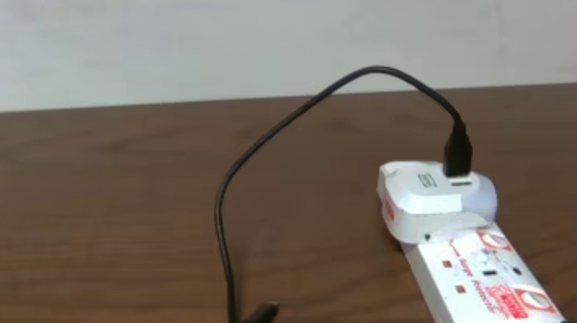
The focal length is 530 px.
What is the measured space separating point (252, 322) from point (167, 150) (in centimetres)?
24.7

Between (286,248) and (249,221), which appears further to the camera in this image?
(249,221)

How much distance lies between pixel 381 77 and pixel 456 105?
9.1 centimetres

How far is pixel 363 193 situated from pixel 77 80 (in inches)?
13.68

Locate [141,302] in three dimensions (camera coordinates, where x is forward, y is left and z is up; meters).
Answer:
(0.336, 0.095, -0.091)

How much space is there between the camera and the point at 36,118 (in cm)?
59.3

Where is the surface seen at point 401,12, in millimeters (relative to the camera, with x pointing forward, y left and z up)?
(586, -121, 161)

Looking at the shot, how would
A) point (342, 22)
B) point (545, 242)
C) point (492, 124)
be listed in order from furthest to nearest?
point (342, 22) > point (492, 124) > point (545, 242)

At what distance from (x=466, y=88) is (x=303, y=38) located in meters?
0.201

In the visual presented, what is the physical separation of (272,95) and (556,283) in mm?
371

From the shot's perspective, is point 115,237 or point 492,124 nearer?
point 115,237

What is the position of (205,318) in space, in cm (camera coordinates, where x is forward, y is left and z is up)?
(32.3, 5.2, -9.8)

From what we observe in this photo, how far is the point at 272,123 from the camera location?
56.3cm

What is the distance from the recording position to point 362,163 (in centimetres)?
48.2

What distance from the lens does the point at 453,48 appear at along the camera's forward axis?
61.0 cm

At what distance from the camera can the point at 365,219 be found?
40.9 centimetres

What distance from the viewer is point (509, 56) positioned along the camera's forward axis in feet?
2.032

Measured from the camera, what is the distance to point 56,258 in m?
0.376

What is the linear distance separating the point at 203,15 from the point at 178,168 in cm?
18.1

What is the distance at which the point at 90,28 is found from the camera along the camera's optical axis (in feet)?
1.835

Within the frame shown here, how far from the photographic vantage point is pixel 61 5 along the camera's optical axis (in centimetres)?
54.4

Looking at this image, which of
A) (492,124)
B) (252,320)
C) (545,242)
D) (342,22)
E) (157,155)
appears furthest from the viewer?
(342,22)
